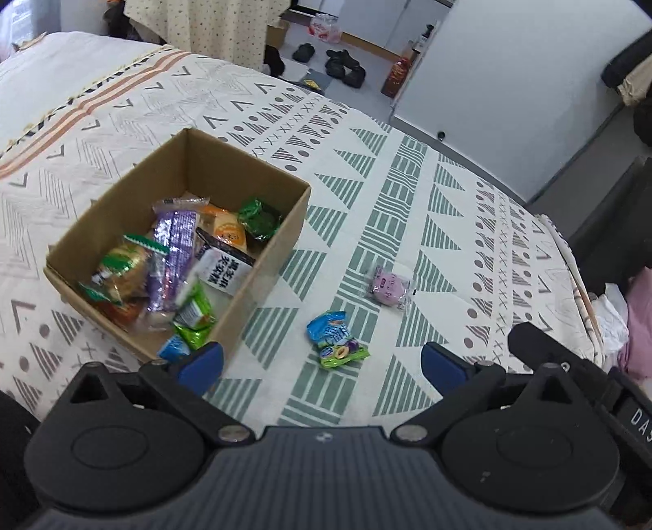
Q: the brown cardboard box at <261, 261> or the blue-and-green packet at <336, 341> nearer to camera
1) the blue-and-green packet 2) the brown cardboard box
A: 2
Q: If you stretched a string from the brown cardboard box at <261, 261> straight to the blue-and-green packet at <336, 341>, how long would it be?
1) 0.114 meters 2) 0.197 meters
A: 1
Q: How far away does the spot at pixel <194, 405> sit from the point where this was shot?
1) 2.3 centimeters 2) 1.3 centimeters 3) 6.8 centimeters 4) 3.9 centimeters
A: 3
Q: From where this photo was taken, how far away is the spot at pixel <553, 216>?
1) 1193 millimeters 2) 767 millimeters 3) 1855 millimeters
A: 1
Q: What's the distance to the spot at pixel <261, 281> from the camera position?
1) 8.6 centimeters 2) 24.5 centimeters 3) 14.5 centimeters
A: 2
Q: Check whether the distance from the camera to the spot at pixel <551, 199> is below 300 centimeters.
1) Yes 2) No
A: 1
